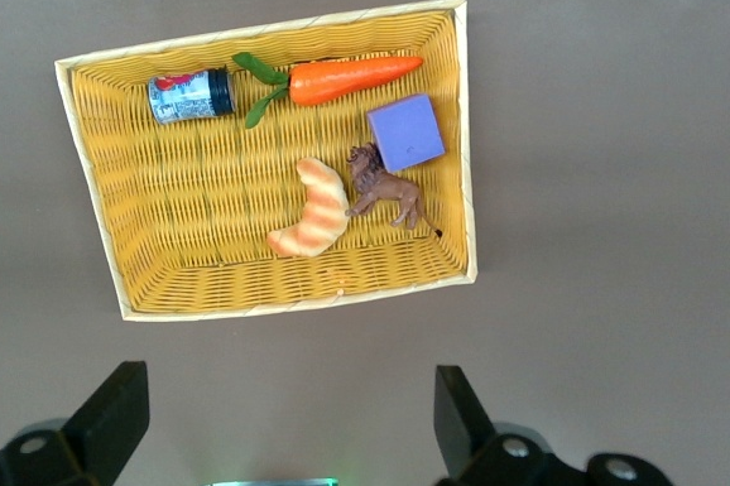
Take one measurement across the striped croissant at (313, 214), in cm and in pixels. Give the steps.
Real size ≈ 10.3 cm
Opposite edges: (297, 255), (332, 170)
Size in pixels = √((332 − 297)² + (255 − 170)²) = 92 px
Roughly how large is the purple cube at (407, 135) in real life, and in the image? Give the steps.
Real size ≈ 6.5 cm
Opposite edges: (396, 101), (417, 163)
Size in pixels = √((417 − 396)² + (163 − 101)²) = 65 px
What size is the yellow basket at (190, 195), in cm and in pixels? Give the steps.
Real size ≈ 38.2 cm
Opposite edges: (91, 197), (468, 139)
Size in pixels = √((468 − 91)² + (197 − 139)²) = 381 px
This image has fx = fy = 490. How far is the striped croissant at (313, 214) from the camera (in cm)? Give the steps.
Depth = focal length × real size / size in pixels = 490 × 10.3 / 92 = 54.9 cm
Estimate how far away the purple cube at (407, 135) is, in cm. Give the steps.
Depth = focal length × real size / size in pixels = 490 × 6.5 / 65 = 49.0 cm
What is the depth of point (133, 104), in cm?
52.2
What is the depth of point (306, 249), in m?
0.54
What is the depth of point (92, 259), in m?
0.57
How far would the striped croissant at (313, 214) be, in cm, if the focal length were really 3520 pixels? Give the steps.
Depth = focal length × real size / size in pixels = 3520 × 10.3 / 92 = 394.1 cm
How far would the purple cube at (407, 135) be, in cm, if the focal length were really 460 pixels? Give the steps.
Depth = focal length × real size / size in pixels = 460 × 6.5 / 65 = 46.0 cm
